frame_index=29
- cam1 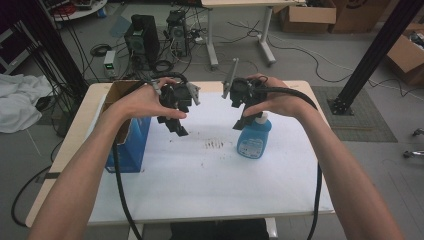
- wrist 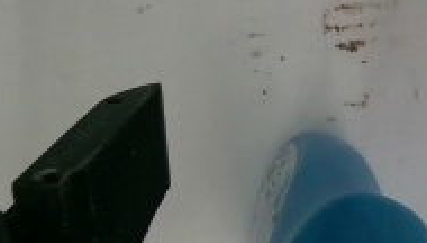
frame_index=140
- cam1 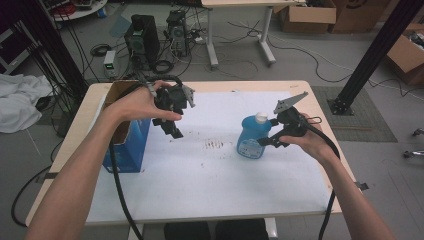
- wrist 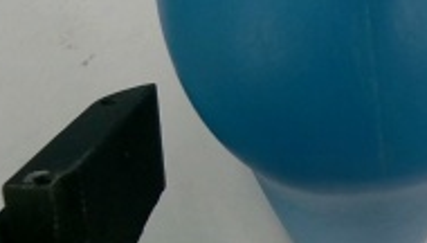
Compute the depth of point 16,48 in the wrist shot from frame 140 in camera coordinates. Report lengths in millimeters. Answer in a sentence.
I'd say 278 mm.

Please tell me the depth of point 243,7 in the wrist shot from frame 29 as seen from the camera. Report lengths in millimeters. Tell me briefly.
Around 274 mm.

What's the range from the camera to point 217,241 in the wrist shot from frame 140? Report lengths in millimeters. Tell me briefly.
213 mm or so.

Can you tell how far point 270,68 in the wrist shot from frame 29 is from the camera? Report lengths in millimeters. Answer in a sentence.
It's about 276 mm away.

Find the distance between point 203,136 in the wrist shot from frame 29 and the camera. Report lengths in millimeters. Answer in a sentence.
I'd say 285 mm.

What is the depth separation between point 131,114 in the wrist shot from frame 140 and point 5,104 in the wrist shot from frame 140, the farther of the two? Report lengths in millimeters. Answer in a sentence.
It's 174 mm deeper.

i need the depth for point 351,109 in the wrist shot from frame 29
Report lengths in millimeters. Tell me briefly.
Close to 274 mm.

